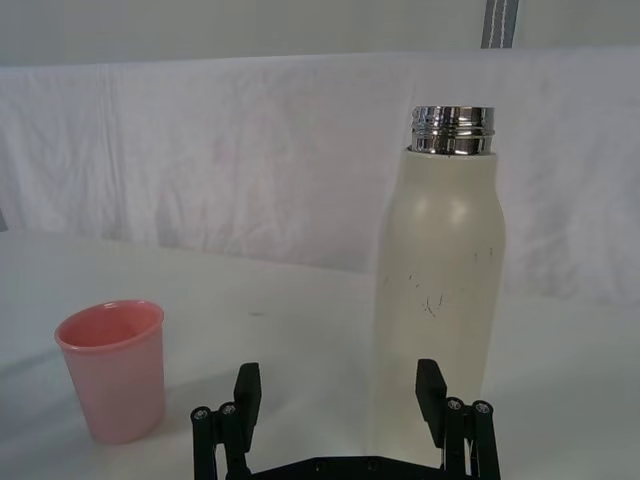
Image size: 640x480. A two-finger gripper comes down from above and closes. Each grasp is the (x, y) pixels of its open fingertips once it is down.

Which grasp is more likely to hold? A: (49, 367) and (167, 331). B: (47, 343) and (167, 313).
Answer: A

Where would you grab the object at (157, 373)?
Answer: [[44, 376], [181, 339]]

